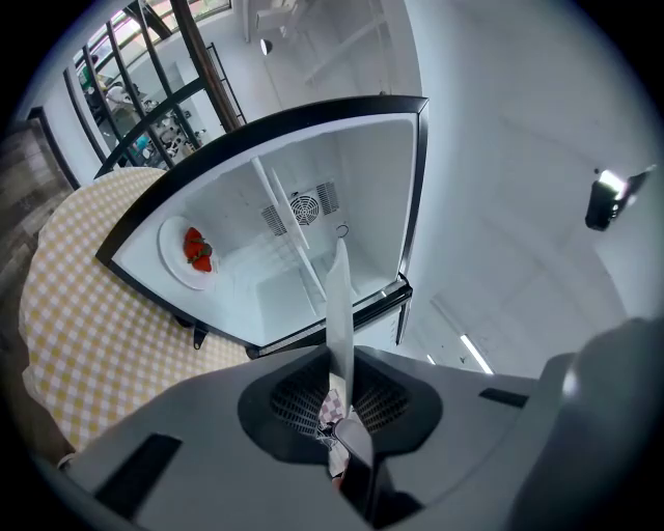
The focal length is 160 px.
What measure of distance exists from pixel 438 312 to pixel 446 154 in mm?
3690

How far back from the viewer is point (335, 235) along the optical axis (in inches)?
19.54

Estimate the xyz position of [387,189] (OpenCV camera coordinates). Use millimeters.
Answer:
(97, -141, 258)

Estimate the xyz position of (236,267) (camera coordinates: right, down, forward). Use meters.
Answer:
(-0.278, 0.000, 0.404)

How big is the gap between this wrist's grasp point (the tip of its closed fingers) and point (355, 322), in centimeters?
29.2

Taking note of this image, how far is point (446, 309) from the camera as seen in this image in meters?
3.24

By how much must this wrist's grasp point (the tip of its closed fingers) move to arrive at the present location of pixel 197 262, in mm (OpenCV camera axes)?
(-262, -61, 130)

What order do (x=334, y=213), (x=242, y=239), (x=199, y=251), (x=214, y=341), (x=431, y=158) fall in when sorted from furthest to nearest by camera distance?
(x=431, y=158), (x=334, y=213), (x=242, y=239), (x=214, y=341), (x=199, y=251)

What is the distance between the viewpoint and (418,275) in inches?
92.60

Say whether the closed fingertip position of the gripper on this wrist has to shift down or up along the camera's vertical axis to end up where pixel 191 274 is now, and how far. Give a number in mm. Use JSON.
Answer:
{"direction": "up", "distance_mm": 40}

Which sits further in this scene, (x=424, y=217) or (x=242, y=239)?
(x=424, y=217)

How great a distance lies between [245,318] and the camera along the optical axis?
14.08 inches

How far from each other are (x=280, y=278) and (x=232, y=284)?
15.6 cm

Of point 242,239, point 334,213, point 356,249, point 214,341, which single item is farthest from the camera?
point 356,249

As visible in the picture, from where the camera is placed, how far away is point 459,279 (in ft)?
8.63

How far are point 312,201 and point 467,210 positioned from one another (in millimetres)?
2337

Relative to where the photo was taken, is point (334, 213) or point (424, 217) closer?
point (334, 213)

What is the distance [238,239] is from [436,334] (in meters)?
5.15

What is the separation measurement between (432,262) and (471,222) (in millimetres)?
892

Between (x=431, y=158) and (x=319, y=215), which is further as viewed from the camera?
(x=431, y=158)

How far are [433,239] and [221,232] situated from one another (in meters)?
2.18

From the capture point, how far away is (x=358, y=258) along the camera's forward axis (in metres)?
0.48

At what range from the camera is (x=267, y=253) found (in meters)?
0.43

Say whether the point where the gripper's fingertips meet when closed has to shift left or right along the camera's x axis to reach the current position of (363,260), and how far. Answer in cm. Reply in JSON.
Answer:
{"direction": "right", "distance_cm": 8.3}

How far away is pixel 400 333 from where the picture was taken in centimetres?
57.5

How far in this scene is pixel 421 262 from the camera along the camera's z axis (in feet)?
6.94

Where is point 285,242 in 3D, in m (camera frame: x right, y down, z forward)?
(-0.138, -0.072, 0.437)
